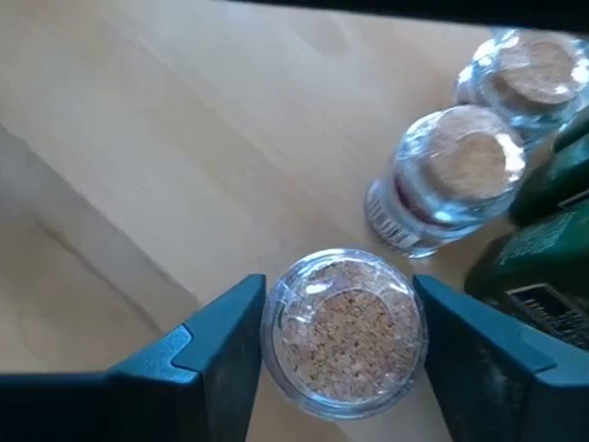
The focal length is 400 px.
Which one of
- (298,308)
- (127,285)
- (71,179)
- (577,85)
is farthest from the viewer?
(127,285)

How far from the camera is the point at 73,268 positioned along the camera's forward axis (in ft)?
0.665

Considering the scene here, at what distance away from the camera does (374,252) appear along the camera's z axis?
0.550 feet

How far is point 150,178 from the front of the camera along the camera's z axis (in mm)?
172

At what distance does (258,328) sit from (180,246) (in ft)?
0.273

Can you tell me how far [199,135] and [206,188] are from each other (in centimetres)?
2.5

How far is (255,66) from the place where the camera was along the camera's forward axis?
0.625 feet

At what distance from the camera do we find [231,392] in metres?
0.073

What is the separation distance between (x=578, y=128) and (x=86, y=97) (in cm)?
21.6

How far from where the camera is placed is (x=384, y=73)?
0.636 ft

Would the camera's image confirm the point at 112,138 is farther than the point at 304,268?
Yes

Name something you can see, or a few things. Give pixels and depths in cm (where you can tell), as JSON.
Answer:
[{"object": "shelf board", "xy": [124, 160], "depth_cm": 17.3}, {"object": "small clear jar", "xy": [340, 322]}]

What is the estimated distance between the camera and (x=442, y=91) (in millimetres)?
193

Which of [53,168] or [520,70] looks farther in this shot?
[53,168]

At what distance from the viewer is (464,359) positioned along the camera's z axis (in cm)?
7.6

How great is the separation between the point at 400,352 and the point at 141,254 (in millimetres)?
118

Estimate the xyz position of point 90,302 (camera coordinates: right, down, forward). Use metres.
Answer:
(-0.102, 0.041, 0.199)

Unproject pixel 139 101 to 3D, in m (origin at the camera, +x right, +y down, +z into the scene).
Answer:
(-0.071, -0.054, 0.182)
